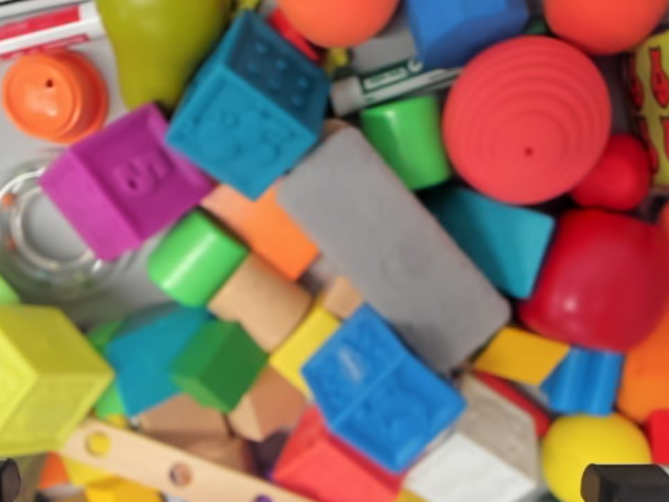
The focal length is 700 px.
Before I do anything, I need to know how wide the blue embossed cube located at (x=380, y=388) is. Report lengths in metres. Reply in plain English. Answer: The breadth of the blue embossed cube located at (x=380, y=388) is about 0.074 metres.
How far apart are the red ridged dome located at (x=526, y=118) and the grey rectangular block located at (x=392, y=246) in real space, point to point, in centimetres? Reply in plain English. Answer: The 3D distance between the red ridged dome located at (x=526, y=118) and the grey rectangular block located at (x=392, y=246) comes to 8.5 centimetres.
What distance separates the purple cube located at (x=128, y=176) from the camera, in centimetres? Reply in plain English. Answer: The distance from the camera to the purple cube located at (x=128, y=176) is 34.0 centimetres.
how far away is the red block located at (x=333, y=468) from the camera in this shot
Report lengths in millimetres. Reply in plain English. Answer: The depth of the red block located at (x=333, y=468) is 384 millimetres.
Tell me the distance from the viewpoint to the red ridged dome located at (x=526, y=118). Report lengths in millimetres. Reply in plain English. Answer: Seen from the camera, the red ridged dome located at (x=526, y=118) lies at a depth of 323 millimetres.
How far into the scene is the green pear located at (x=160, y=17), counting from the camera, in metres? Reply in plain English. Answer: Relative to the camera, the green pear located at (x=160, y=17) sits at a depth of 0.314 metres.
